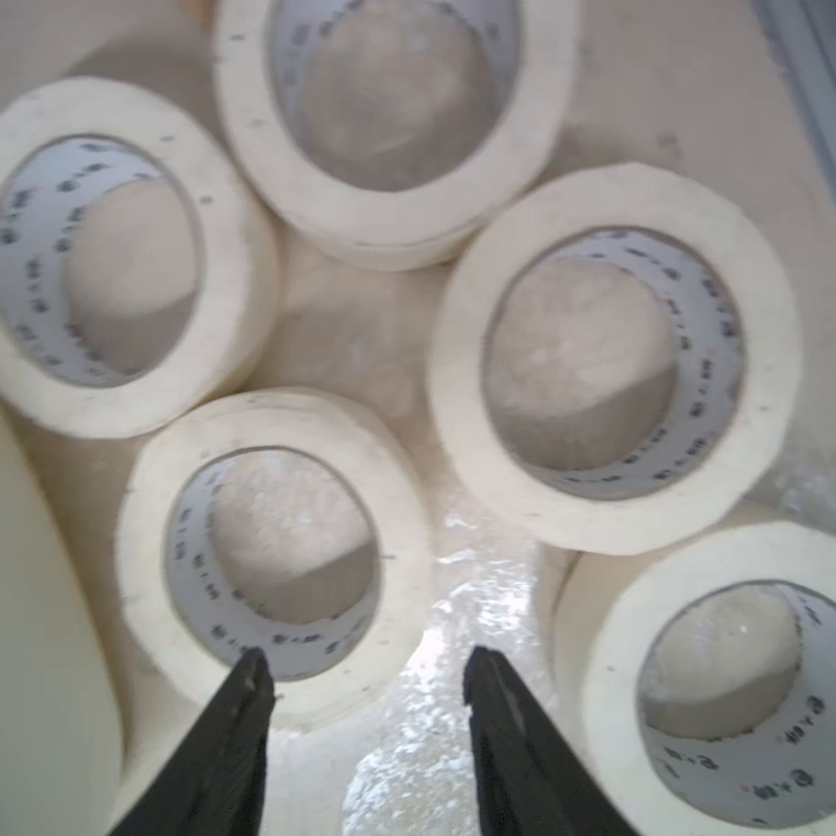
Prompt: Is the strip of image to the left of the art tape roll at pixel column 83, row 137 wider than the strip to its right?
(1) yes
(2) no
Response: 2

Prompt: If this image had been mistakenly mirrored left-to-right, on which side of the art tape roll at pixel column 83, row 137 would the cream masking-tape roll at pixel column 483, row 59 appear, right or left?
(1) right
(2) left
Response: 2

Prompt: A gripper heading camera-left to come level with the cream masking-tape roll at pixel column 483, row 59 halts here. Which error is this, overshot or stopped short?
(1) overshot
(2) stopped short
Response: 1

